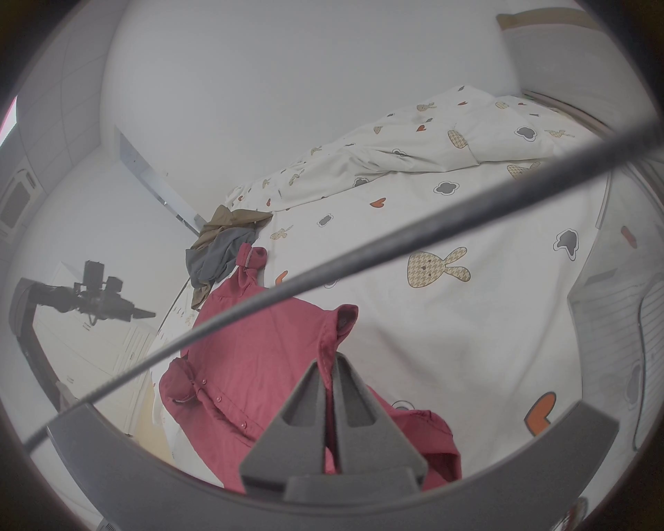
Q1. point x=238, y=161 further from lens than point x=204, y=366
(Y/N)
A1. Y

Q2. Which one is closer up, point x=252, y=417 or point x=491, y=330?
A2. point x=491, y=330

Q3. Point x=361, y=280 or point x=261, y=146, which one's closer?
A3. point x=361, y=280

